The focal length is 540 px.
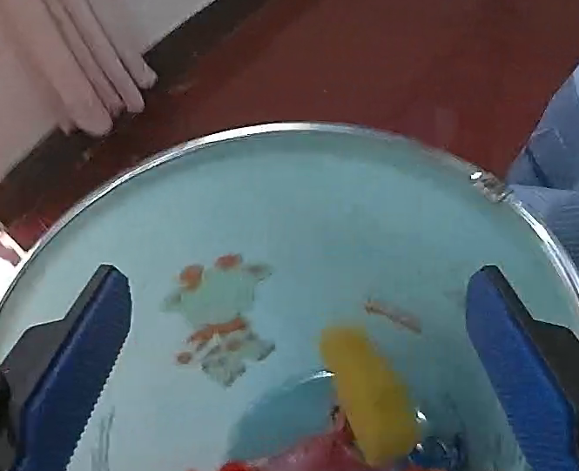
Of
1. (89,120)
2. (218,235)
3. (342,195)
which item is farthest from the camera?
(89,120)

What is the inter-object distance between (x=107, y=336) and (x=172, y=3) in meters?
1.19

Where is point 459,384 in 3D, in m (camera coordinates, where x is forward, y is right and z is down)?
(0.284, 0.093, 0.086)

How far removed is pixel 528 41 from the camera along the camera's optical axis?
1.08 m

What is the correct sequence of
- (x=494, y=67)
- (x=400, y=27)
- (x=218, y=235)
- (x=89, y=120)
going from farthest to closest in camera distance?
(x=400, y=27), (x=494, y=67), (x=89, y=120), (x=218, y=235)

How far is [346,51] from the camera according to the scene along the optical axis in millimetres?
1178

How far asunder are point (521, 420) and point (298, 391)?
0.30 m

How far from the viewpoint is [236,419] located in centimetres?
36.2

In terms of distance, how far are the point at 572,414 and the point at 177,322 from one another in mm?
242

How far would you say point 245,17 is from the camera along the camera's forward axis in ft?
4.30

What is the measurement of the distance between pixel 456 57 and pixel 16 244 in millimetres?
1056

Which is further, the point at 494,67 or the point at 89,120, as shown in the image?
the point at 494,67

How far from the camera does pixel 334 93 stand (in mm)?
1116

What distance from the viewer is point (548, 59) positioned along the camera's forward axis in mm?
1037

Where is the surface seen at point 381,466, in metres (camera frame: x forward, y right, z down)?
(0.297, 0.053, 0.139)

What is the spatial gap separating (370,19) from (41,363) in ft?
4.25

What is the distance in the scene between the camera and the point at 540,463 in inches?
2.96

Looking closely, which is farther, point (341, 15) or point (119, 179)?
point (341, 15)

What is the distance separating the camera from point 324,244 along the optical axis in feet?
0.88

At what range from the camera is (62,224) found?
0.704ft

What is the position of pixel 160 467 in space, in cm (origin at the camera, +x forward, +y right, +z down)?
(28.6, -7.3, 13.7)

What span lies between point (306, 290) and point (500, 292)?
0.698 ft

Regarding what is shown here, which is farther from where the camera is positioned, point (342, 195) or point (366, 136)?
point (342, 195)
